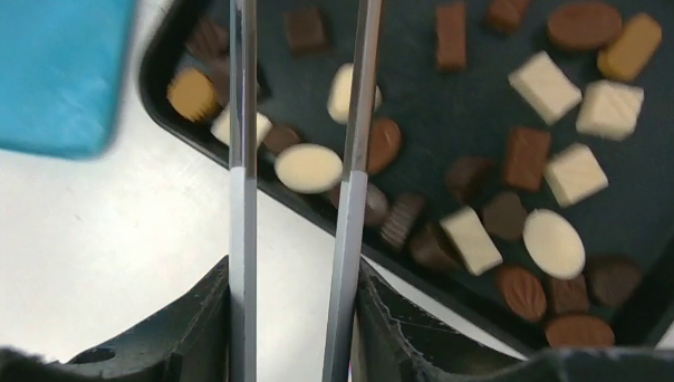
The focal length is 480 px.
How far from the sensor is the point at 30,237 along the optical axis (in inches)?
12.63

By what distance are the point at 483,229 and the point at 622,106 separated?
0.10 metres

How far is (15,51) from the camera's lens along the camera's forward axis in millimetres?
321

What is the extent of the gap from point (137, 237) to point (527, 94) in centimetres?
26.1

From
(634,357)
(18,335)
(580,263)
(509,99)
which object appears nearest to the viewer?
(634,357)

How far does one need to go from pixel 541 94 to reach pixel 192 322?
10.12 inches

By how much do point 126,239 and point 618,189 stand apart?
310mm

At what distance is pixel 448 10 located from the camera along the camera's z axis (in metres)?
0.28

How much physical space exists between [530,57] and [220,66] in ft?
0.61

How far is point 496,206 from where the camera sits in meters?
0.28

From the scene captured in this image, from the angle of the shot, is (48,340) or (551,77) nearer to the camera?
(551,77)

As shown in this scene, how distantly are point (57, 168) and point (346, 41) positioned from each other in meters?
0.21

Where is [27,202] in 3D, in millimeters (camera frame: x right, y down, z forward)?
(-218, 8, 321)

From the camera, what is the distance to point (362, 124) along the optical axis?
11.5 centimetres

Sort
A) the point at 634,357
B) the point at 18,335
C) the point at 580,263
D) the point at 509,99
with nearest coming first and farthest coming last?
the point at 634,357
the point at 580,263
the point at 509,99
the point at 18,335

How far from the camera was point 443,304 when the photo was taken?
10.94 inches

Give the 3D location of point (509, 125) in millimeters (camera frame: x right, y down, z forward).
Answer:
(103, -39, 300)

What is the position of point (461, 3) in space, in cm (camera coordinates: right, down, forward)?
(7.0, -10.6, 28.4)

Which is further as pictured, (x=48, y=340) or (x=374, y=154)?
(x=48, y=340)

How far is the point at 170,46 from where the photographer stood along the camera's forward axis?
0.30 m

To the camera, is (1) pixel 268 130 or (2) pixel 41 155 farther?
(2) pixel 41 155

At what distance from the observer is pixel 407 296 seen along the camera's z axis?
30.2cm

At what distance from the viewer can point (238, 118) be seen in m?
0.11
